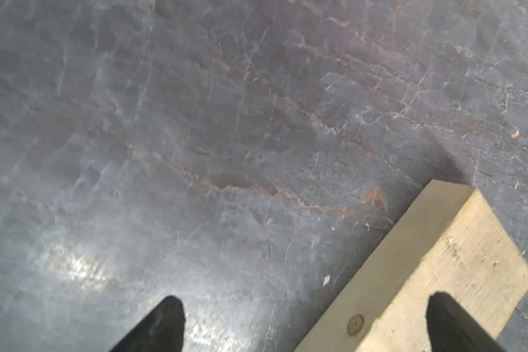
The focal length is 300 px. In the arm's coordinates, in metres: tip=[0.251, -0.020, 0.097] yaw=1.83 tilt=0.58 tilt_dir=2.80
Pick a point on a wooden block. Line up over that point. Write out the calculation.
Wooden block: at (448, 249)
Spot straight below the gripper: (252, 235)
Gap right in the picture ≈ 0.107 m
Gap up in the picture ≈ -0.009 m
Picture right, in the arm's axes = (cos(yaw), sin(yaw)) = (cos(1.83), sin(1.83)) = (-0.256, 0.967)
Picture up, in the arm's axes = (-sin(yaw), cos(yaw)) = (-0.967, -0.256)
Move = gap right × picture right + gap up × picture up = 0.107 × (-0.256, 0.967) + (-0.009) × (-0.967, -0.256) = (-0.019, 0.106) m
New position = tip + move = (0.251, -0.020) + (-0.019, 0.106) = (0.232, 0.086) m
Distance to move = √((-0.019)² + 0.106²) = 0.108 m
Lined up already (within 0.02 m)? 0.108 ≥ 0.02, so no
